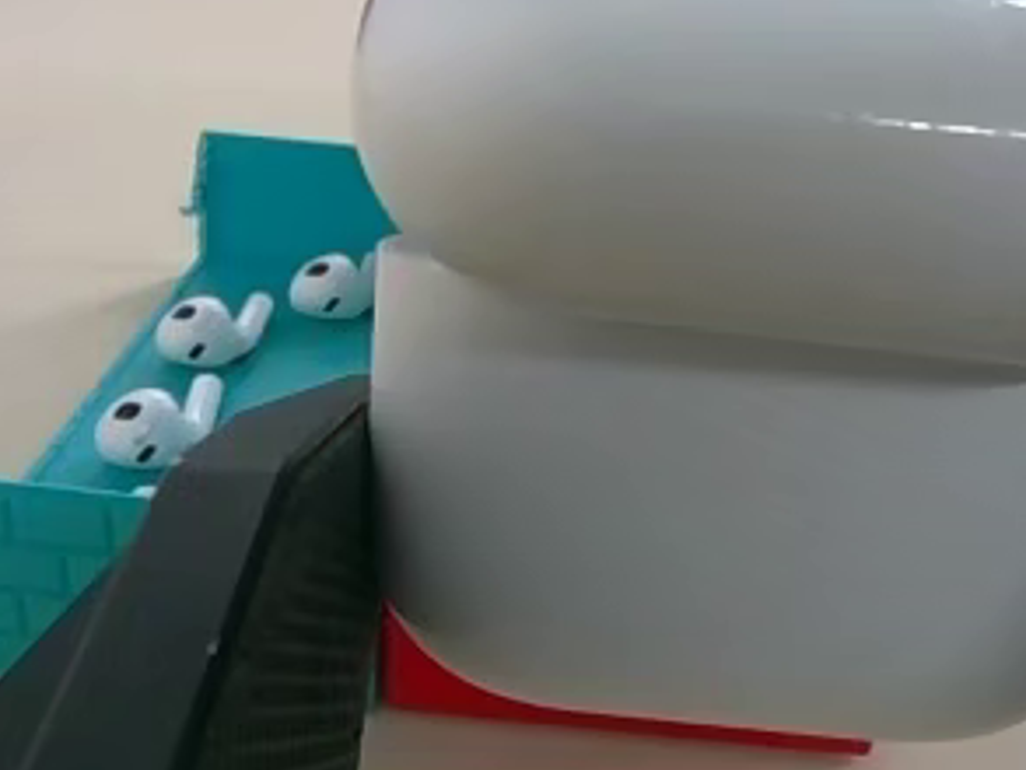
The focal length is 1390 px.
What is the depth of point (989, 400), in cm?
8.2
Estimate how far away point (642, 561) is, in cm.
8.7
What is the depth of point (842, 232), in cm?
7.4
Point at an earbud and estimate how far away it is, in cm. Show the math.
Pixel: (201, 334)
Edges: (155, 336), (263, 330)
Apparent size = sqrt((263 - 155)**2 + (336 - 330)**2) = 108 px
Physical size ~ 2.5 cm
Depth = focal length * physical size / apparent size = 1390 * 2.5 / 108 = 32.2 cm
